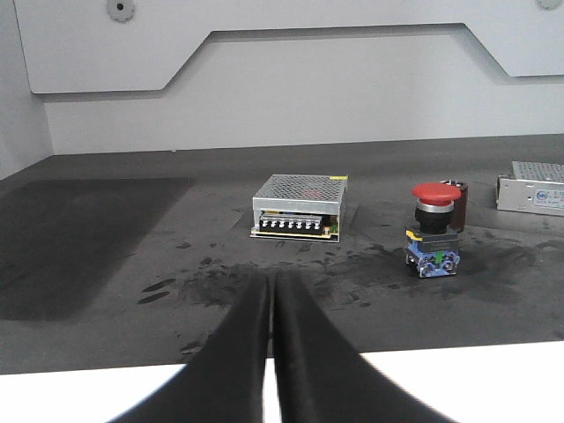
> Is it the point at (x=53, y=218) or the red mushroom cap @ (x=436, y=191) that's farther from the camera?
The point at (x=53, y=218)
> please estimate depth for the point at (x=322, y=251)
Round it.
Approx. 44 cm
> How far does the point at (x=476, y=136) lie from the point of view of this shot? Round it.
Approx. 99 cm
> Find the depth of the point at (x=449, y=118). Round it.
Approx. 98 cm
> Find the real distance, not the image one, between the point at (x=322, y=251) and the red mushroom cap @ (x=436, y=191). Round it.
Approx. 13 cm
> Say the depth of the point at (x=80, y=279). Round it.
Approx. 40 cm
